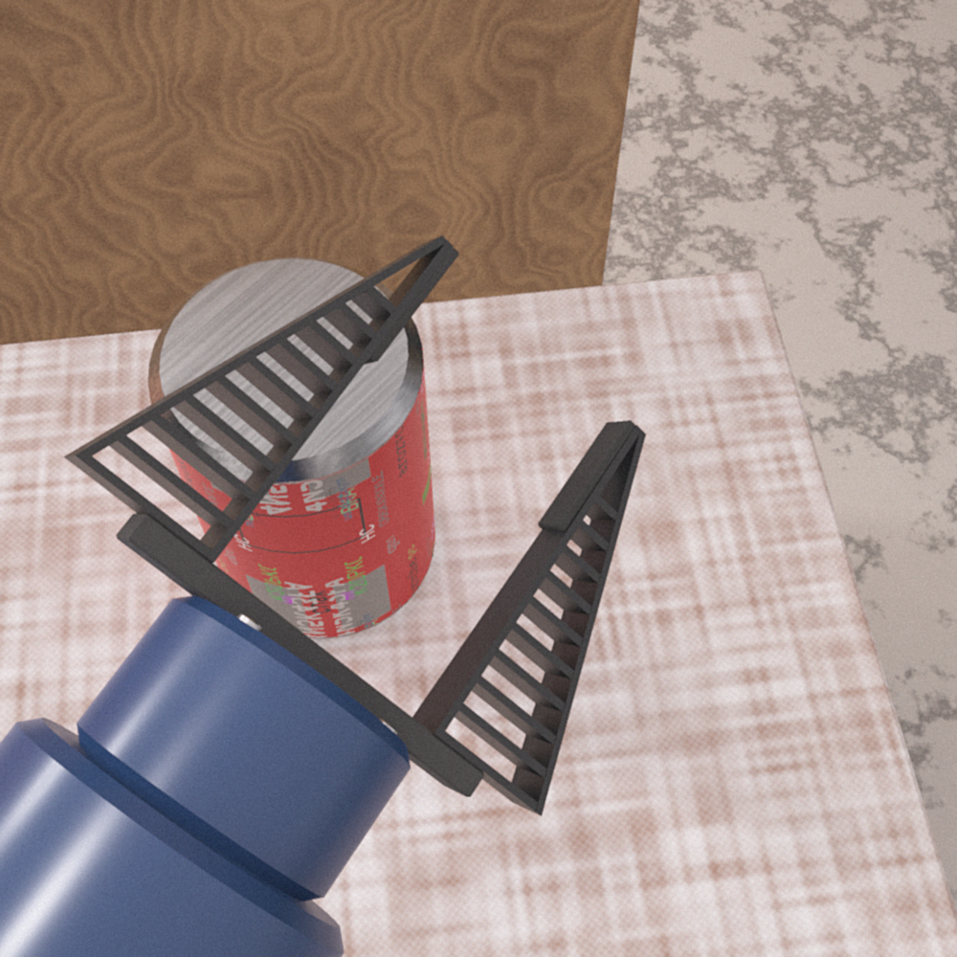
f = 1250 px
How far into the scene is the spot at 190,369, counting from the camera (inches)? Tell me briefly. Answer: 13 in.
For this image, determine the depth of the spot at 426,486. (in inches) Tell me briefly. Answer: Depth: 15 in.
Depth to the can at 345,478, please. (in inches) Tell me briefly. Answer: 13 in or so.
Say which is more distant from the camera: the spot at 473,675 or the spot at 776,383. Tell me briefly. Answer: the spot at 776,383
How far does the camera sit from the spot at 248,447 (inches)? Tell me briefly. Answer: Approximately 9 in.
How far from the can at 345,478 is the spot at 160,313 (inches)? Tell me briefly. Answer: Straight line: 23 in.
Tell me how far it is between the spot at 473,675 and the spot at 190,369. (in inches) Answer in a sentence. Answer: It's about 5 in.
Give me the depth of the spot at 160,313. (in inches) Tell me briefly. Answer: Around 34 in.
